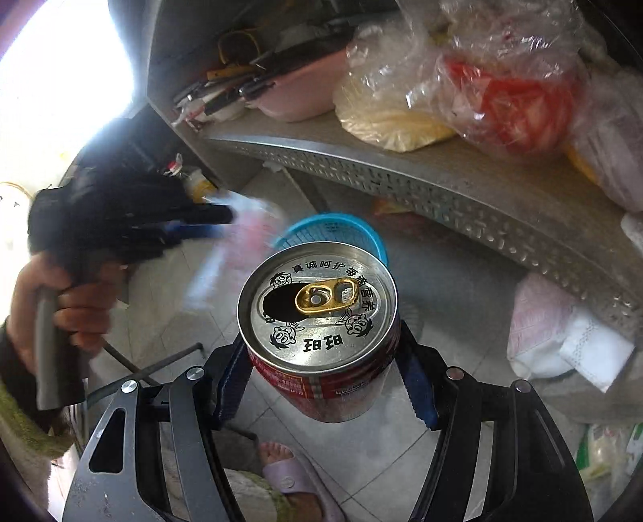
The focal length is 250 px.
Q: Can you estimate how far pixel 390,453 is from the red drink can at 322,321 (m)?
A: about 0.506 metres
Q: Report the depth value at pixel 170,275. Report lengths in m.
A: about 1.023 metres
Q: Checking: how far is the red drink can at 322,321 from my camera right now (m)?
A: about 0.090 metres
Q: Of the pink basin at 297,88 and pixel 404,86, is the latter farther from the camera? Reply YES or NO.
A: NO
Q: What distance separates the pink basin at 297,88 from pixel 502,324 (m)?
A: about 0.598 metres
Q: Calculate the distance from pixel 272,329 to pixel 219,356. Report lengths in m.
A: about 0.025 metres
